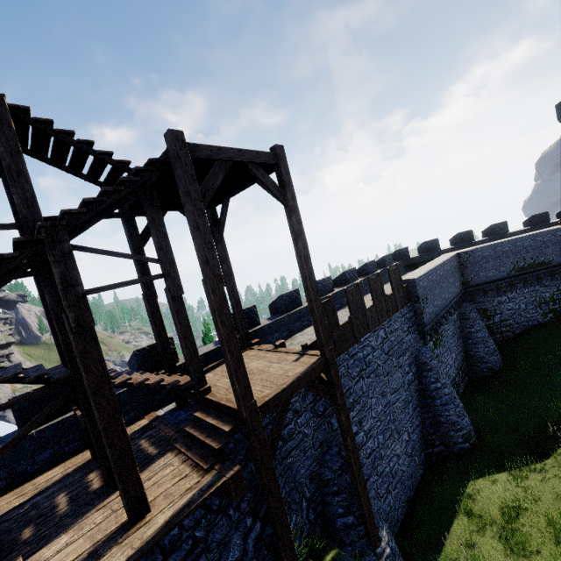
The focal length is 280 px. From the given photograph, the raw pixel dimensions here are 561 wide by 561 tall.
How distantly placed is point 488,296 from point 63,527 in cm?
2500

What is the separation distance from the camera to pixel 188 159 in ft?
18.7

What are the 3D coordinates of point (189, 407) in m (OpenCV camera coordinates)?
(-2.81, 3.93, 8.70)

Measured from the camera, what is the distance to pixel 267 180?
7266 mm

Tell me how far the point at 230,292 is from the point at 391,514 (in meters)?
11.1

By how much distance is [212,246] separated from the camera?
5820 mm

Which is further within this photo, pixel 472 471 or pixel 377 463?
pixel 472 471

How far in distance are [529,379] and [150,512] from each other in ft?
70.0

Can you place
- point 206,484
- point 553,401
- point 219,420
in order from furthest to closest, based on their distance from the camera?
1. point 553,401
2. point 219,420
3. point 206,484

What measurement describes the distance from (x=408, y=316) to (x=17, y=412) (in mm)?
15360

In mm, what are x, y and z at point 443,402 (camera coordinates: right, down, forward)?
(8246, 6168, 14148)

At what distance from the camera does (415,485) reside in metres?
13.0

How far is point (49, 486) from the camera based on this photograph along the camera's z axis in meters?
6.42

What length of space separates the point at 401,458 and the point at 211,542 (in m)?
10.3

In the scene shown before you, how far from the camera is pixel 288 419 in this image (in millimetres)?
8297

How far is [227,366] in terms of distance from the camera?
19.5 feet

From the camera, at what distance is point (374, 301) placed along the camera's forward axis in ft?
40.4

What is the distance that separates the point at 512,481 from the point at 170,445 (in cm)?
1394

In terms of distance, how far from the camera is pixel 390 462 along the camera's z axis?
11.8 meters

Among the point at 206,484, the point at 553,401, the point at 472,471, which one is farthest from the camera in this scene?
the point at 553,401

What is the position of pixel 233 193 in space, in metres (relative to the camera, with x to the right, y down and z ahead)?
(-1.55, -2.89, 9.28)

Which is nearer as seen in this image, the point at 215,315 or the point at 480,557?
the point at 215,315

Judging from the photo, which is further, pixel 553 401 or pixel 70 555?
pixel 553 401
